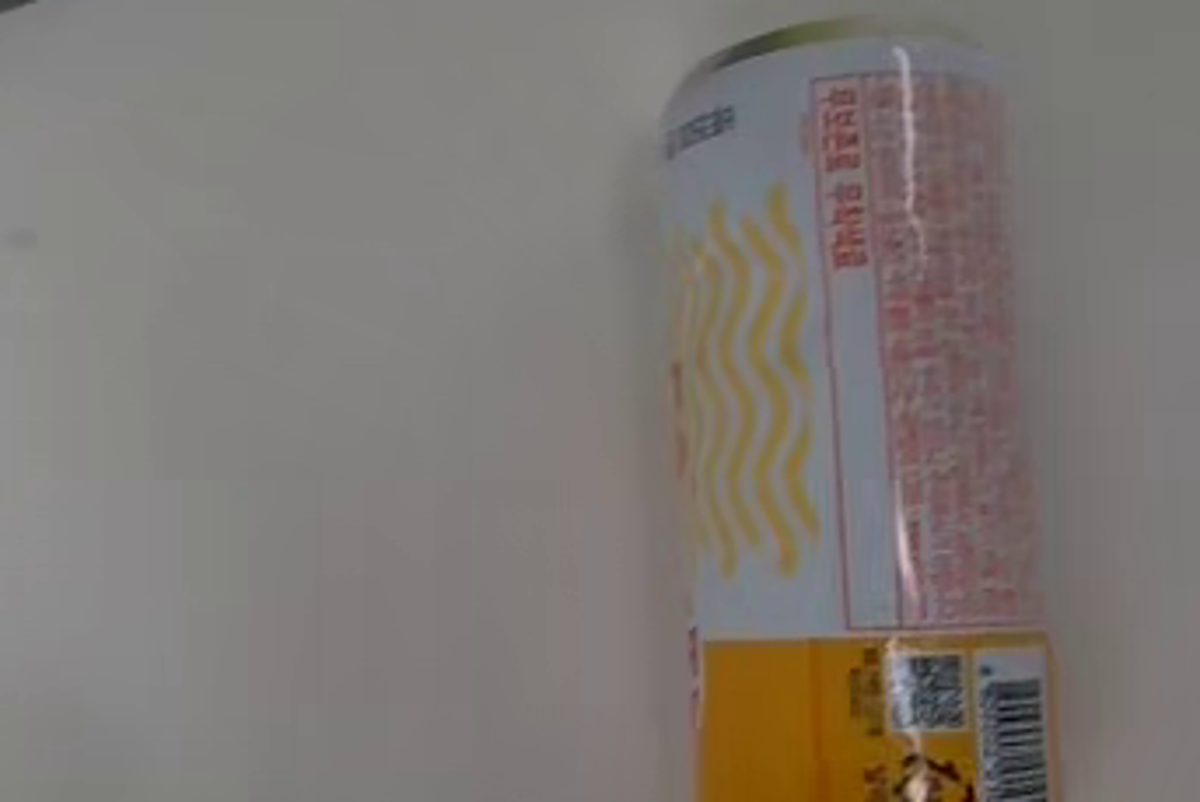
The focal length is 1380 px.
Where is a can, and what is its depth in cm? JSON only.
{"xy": [858, 551], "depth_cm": 18.6}
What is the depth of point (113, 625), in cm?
28.2
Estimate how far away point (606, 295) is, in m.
0.25
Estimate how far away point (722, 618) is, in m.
0.20
